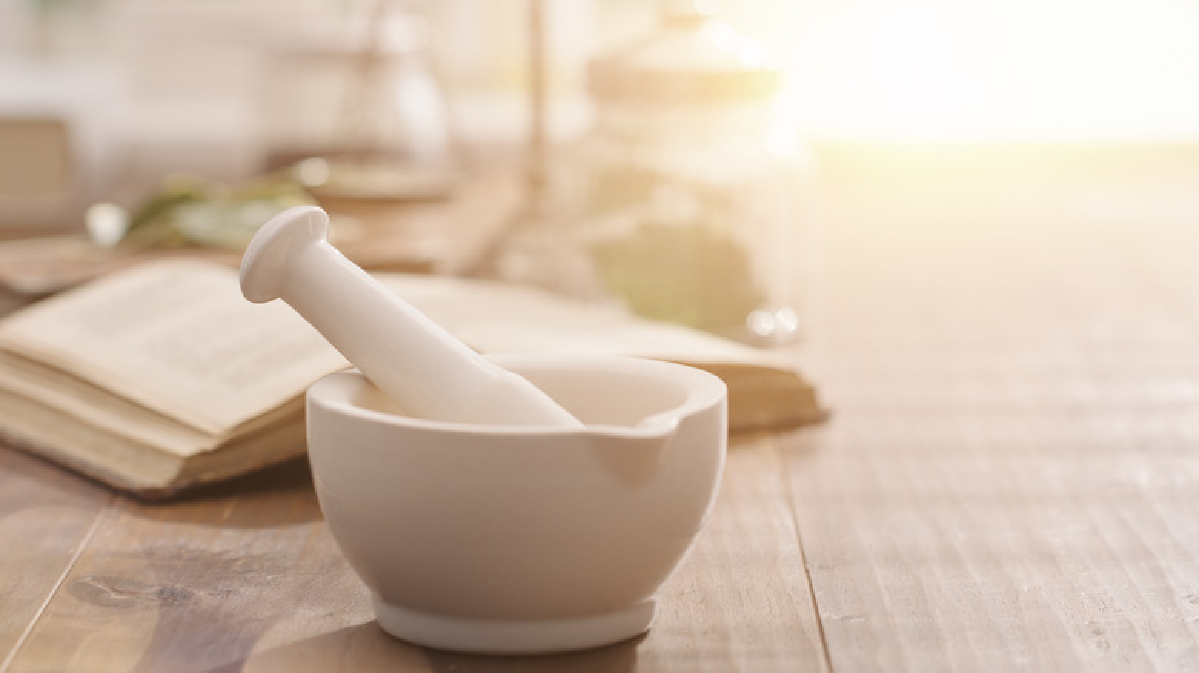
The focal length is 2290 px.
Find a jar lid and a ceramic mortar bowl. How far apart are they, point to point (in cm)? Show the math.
Jar lid: pixel (686, 65), depth ≈ 114.9 cm
Ceramic mortar bowl: pixel (523, 503), depth ≈ 64.4 cm
Difference in the image plane ≈ 19.4 cm
Depth difference = 114.9 - 64.4 = 50.5 cm
Total distance = sqrt(difference in the image plane^2 + depth difference^2) = sqrt(19.4^2 + 50.5^2) = 54.1 cm
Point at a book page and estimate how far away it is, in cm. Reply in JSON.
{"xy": [563, 323], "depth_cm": 97.2}
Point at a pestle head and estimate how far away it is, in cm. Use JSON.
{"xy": [278, 249], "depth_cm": 69.6}
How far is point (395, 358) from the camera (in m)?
0.69
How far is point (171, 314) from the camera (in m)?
0.96
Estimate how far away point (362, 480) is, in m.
0.66
